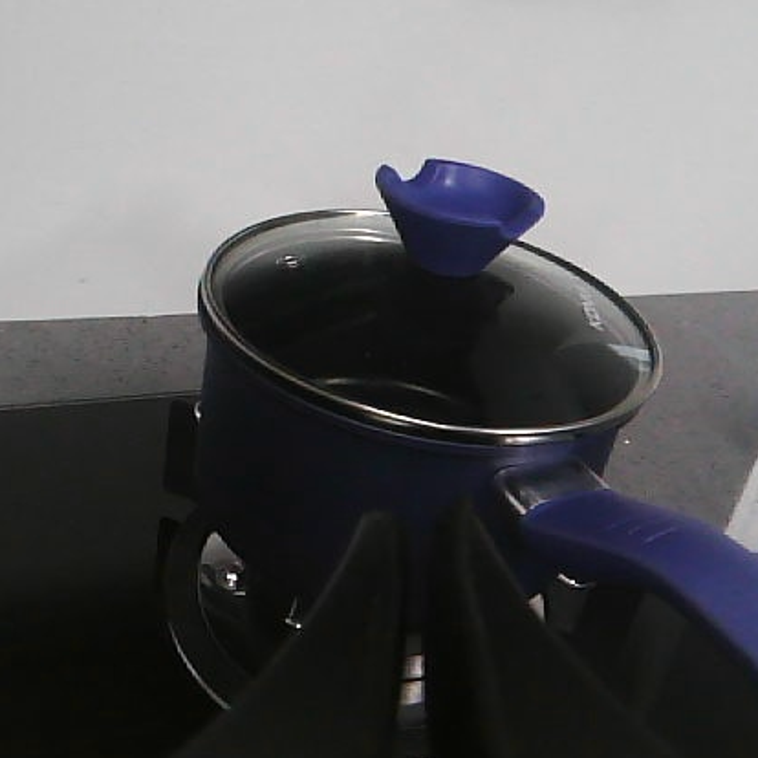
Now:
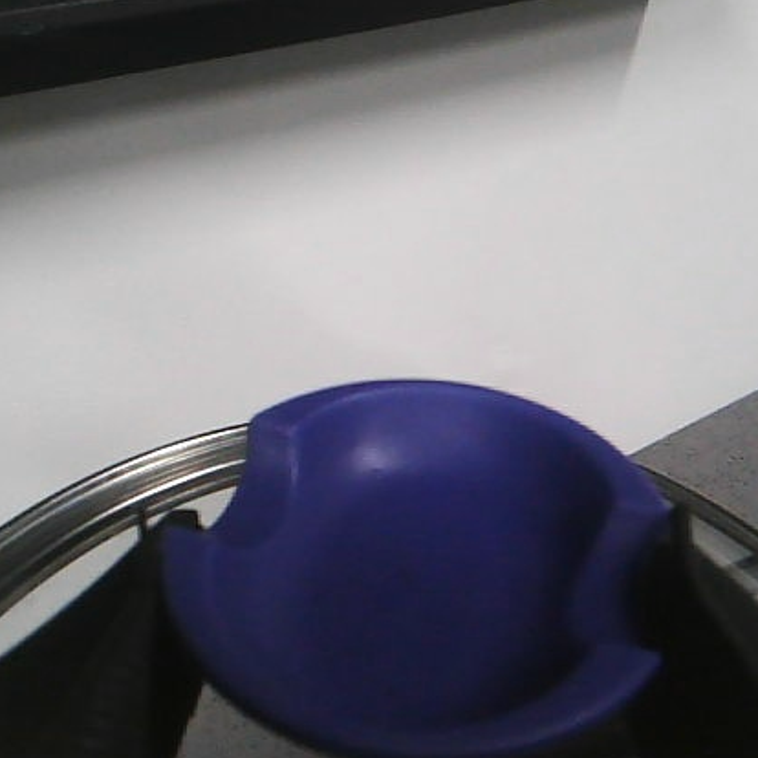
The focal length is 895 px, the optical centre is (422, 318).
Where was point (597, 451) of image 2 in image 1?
on the gripper
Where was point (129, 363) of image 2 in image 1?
[98, 29]
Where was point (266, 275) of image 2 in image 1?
[221, 7]
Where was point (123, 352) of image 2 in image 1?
[96, 18]
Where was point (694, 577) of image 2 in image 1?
on the gripper
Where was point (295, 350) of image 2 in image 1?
[228, 80]
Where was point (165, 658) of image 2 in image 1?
on the gripper
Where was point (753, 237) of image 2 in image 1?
[634, 158]
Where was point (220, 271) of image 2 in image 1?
out of view
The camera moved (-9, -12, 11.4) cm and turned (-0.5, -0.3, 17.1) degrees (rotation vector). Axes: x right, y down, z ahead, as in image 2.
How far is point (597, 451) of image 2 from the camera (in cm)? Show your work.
Match in image 1: it moves with the camera, so can't triangulate
Depth by eye ≈ 11.9 cm
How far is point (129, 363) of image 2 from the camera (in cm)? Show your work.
Match in image 1: (98, 29)
Lens distortion: small
With the camera's turn undone = (98, 29) rotated by (0.5, 0.3, -17.1) degrees = (31, 129)
Shift in y = 129 − 363 = -234 px
Pixels from centre = 129 − 318 = -189 px
Depth = (focal length × move down − pixels from centre × move ahead) ÷ shift = (895 × (-12) − (-189) × 11.4) ÷ (-234) = (-10740 − (-2154.6)) ÷ (-234) = -8585.4 ÷ (-234) = 36.7 cm
